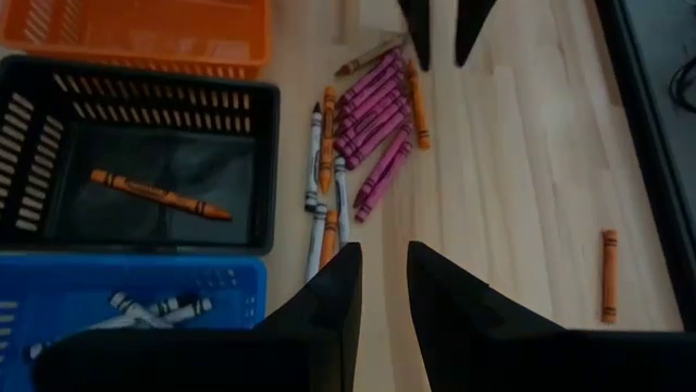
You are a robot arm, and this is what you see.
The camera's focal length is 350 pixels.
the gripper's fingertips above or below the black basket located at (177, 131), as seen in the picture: below
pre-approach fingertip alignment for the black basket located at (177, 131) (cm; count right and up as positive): (-13.8, 1.1)
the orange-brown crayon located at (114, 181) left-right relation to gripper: left
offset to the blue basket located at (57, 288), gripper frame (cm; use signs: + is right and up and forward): (-18.4, -6.6, 7.7)
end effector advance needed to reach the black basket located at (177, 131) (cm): 16.1
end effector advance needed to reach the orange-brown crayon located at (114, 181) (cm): 12.4
